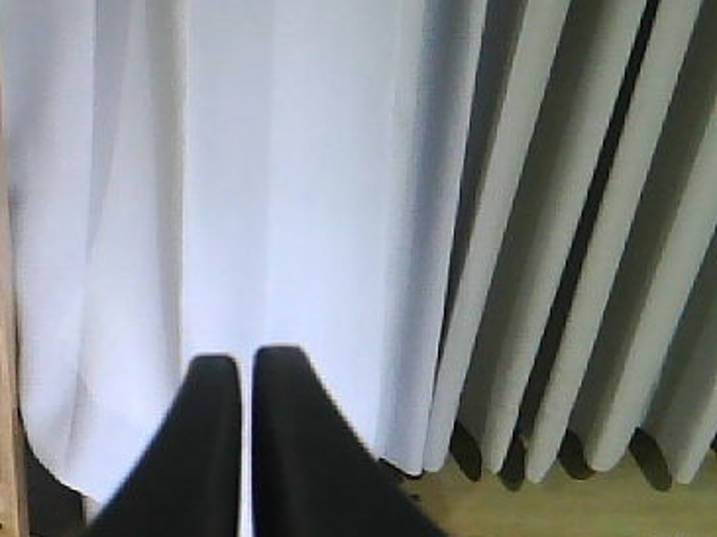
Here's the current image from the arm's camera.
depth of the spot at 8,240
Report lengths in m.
0.917 meters
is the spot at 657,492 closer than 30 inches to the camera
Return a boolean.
false
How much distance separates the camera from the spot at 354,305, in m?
1.118 meters
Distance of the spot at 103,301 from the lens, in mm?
996 millimeters
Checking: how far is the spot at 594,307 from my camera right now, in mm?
1251 millimeters
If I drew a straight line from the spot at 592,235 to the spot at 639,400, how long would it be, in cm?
29.9 centimeters
